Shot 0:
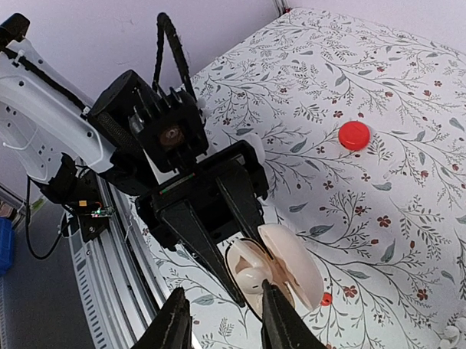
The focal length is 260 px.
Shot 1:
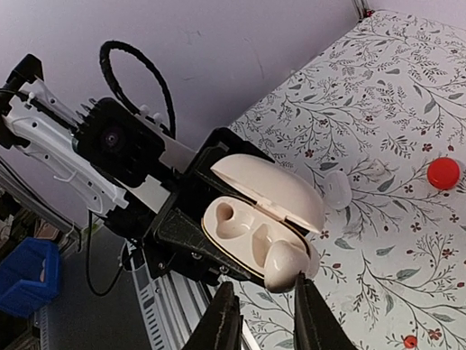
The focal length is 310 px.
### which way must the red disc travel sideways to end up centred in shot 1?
left

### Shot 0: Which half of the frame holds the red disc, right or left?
right

